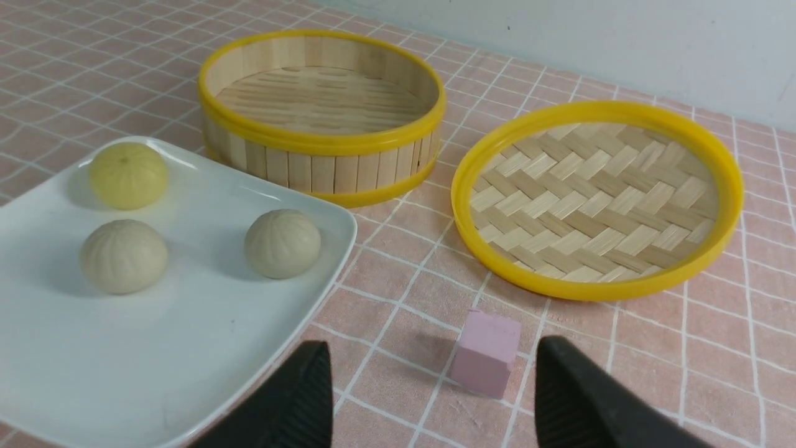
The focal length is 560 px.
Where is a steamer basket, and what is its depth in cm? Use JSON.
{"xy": [321, 100], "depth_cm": 56.8}
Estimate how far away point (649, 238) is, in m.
0.442
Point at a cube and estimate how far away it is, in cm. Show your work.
Position in the image: (485, 356)
Opposite edges: (475, 392), (496, 316)
Size in pixels = √((496 - 475)² + (392 - 316)²) = 79 px
True size ≈ 4.8 cm
Depth = focal length · true size / size in pixels = 560 · 4.8 / 79 = 34.0 cm
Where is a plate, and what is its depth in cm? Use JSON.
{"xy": [128, 368], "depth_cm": 33.1}
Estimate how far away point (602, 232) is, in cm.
45.9
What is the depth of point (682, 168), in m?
0.471
